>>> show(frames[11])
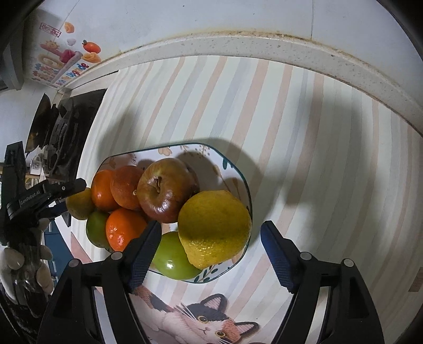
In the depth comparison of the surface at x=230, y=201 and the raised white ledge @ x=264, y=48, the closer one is the surface at x=230, y=201.
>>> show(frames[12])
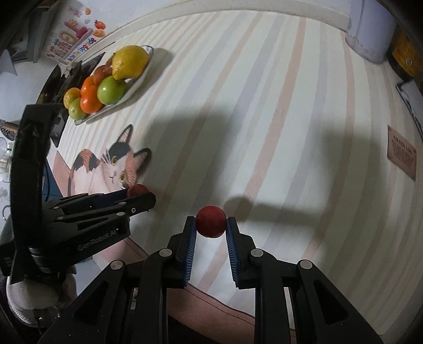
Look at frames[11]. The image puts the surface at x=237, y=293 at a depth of 0.162 metres.
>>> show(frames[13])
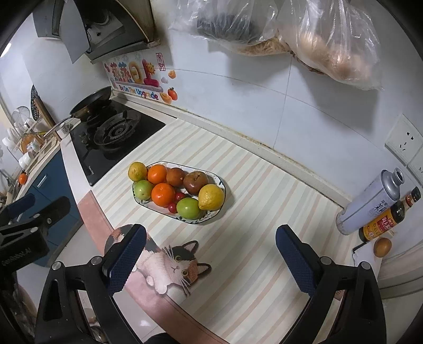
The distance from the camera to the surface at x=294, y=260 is 0.080 metres.
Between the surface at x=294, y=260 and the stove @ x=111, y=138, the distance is 0.734 metres.
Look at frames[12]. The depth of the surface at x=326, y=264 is 0.122 metres.
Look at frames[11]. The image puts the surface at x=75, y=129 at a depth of 0.331 metres.
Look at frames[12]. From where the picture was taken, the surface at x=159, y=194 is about 0.194 metres away.
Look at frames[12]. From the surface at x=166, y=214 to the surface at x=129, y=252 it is 0.091 metres.
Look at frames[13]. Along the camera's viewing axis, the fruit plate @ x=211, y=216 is 0.376 metres out.
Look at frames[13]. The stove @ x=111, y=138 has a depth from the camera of 0.593 metres.
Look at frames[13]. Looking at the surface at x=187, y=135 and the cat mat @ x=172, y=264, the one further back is the surface at x=187, y=135.
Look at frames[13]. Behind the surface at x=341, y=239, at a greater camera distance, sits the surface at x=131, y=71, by 0.310 metres.
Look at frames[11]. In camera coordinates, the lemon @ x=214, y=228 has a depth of 0.107 metres.
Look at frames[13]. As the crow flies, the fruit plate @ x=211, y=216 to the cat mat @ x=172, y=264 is 0.152 metres.
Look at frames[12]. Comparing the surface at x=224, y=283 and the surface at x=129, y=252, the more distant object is the surface at x=129, y=252.
